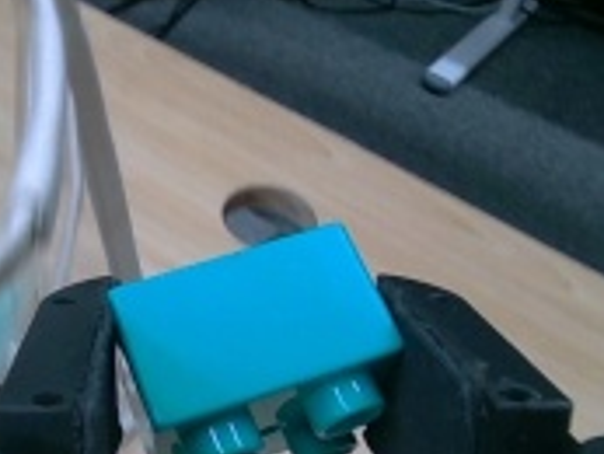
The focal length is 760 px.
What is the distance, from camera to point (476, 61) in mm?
1722

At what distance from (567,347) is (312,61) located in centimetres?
134.8

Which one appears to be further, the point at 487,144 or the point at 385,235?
the point at 487,144

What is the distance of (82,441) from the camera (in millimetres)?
67

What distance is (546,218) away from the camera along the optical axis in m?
1.45

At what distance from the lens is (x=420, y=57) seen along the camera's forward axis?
5.728ft

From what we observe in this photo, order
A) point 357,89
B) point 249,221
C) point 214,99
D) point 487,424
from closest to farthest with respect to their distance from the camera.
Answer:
point 487,424, point 249,221, point 214,99, point 357,89

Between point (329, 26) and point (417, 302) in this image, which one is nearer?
point (417, 302)

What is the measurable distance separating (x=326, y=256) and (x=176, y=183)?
0.32m

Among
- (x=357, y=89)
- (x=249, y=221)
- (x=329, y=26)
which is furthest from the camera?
(x=329, y=26)

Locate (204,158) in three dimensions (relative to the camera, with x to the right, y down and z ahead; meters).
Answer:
(-0.054, -0.037, 0.418)

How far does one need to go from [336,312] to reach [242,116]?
37.2 centimetres

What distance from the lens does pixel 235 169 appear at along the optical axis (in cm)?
41.7

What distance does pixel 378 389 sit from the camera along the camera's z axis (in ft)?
0.29

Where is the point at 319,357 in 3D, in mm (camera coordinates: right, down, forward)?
(2, 15, 86)

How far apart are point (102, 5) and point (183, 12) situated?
17.6 centimetres

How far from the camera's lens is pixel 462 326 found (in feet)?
0.28

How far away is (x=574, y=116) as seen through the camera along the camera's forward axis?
1698 millimetres

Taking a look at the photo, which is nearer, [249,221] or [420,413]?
[420,413]

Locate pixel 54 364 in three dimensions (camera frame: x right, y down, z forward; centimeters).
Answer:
(-2.5, 1.4, 7.4)

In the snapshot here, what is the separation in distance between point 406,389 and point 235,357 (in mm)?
19

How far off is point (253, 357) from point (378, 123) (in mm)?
1488

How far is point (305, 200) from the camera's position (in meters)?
0.41
